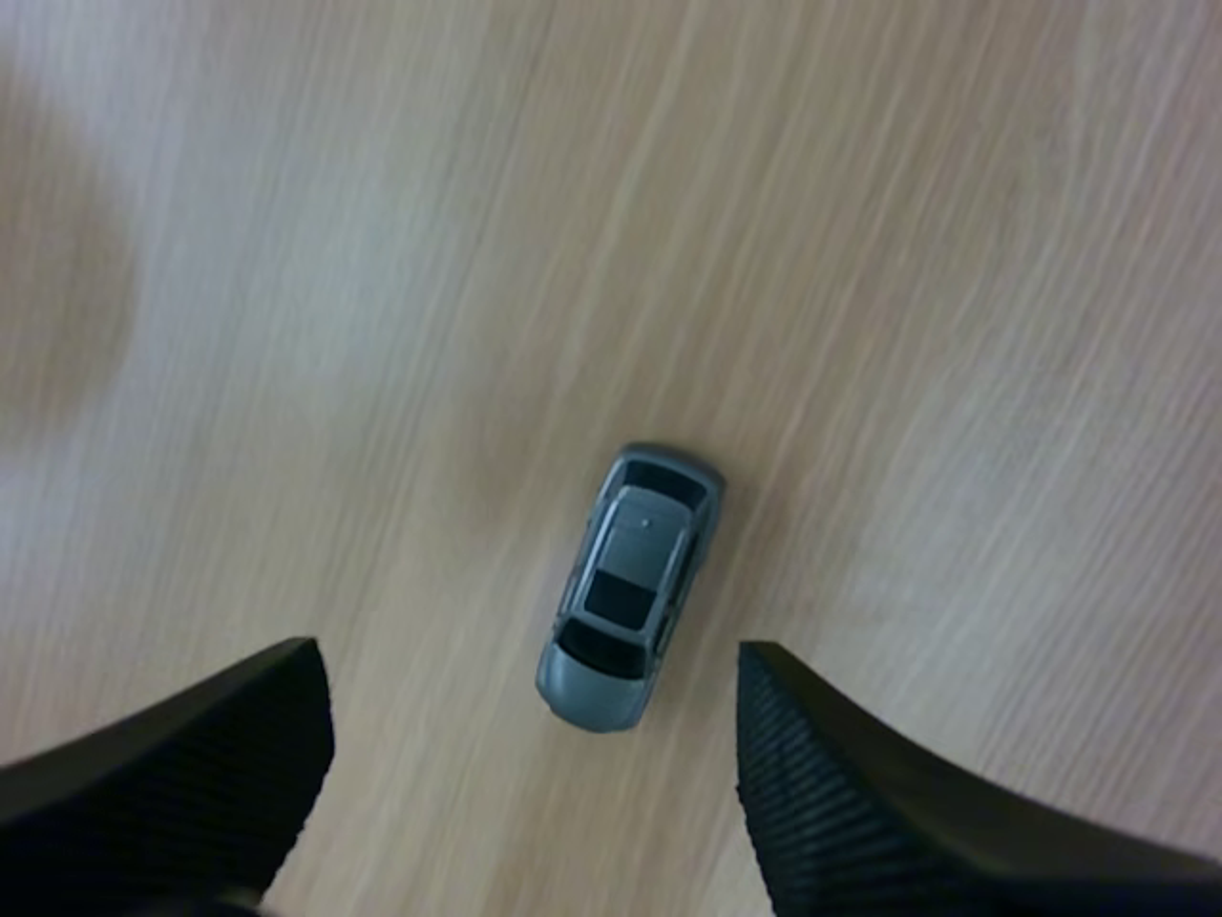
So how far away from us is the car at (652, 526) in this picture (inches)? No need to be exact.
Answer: About 6 inches
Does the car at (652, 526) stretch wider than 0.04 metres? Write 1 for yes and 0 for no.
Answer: 0
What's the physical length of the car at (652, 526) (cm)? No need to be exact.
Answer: About 7 centimetres
